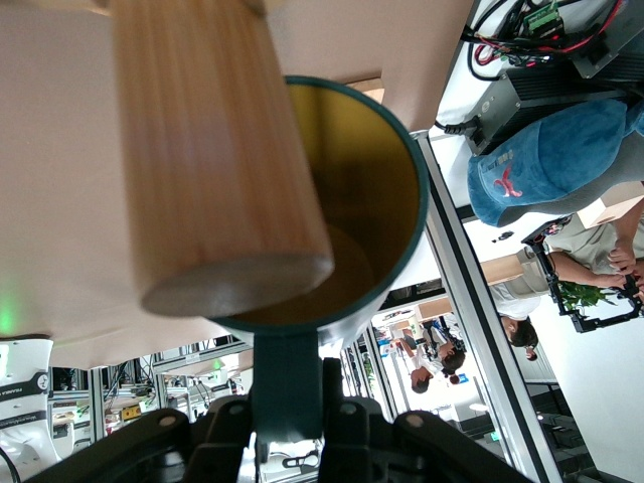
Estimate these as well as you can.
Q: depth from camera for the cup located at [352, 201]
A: 0.17 m
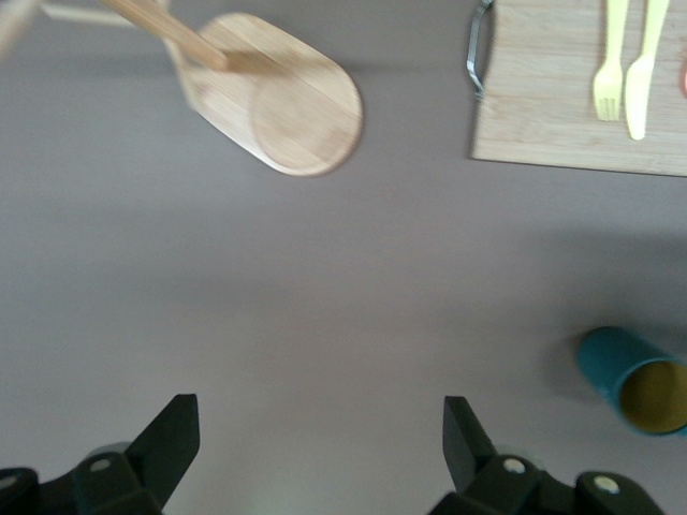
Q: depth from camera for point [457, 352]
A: 0.51 m
